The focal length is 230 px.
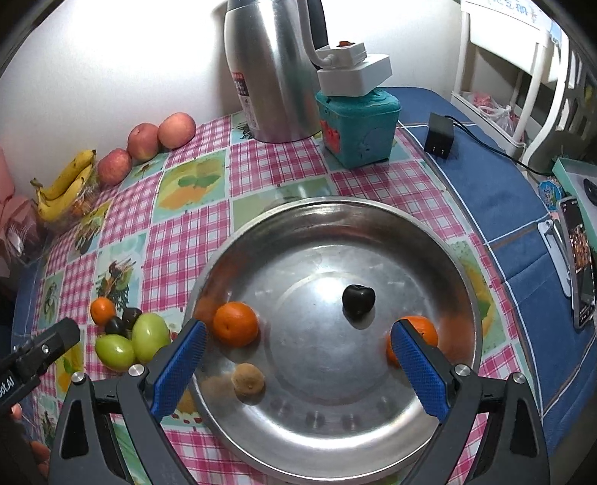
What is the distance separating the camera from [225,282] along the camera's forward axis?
7.48 inches

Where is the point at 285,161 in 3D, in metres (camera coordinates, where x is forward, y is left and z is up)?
(0.286, 0.017, 0.105)

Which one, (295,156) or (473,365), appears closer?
(473,365)

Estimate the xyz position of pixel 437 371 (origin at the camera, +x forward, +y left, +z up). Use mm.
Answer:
(64, -51, -46)

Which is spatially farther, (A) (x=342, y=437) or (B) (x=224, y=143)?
(B) (x=224, y=143)

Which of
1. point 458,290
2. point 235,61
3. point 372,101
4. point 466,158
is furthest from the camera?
point 466,158

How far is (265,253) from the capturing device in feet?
0.684

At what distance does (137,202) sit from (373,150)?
0.342m

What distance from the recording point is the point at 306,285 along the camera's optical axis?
0.198 metres

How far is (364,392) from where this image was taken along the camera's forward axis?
0.145m

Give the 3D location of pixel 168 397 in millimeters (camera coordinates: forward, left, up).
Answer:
(61, 48, -56)

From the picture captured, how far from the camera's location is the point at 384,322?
0.562 feet

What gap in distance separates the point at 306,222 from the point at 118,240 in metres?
0.277

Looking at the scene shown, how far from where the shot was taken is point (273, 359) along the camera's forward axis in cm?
16.8

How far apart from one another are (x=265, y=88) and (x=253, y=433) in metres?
0.355

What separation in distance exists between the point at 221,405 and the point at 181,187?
27.6 cm

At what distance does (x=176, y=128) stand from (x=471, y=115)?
1.964 feet

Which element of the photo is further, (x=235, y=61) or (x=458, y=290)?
(x=235, y=61)

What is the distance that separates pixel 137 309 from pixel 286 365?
165mm

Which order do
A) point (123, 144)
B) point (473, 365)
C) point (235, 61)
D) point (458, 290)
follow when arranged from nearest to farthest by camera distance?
point (473, 365) → point (458, 290) → point (235, 61) → point (123, 144)

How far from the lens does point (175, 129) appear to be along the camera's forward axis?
1.082 ft

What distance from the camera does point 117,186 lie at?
0.353 metres

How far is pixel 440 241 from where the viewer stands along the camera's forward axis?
0.543 feet
